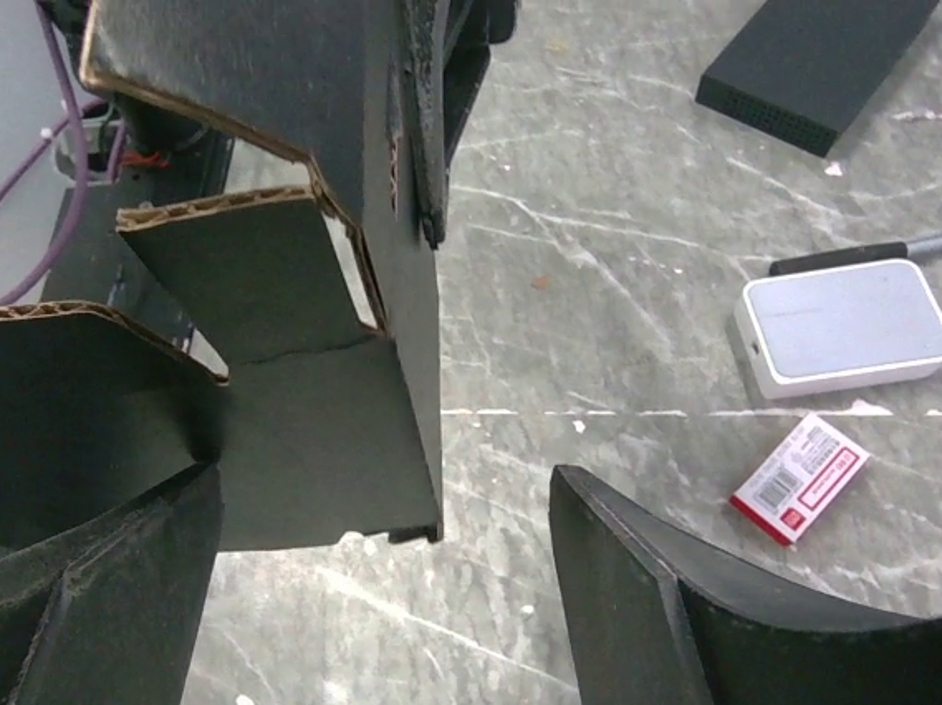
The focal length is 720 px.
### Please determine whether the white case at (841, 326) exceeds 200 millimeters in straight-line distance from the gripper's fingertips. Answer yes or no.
Yes.

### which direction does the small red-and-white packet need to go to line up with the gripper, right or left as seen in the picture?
Left.

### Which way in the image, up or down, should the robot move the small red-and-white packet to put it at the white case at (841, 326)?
Up.

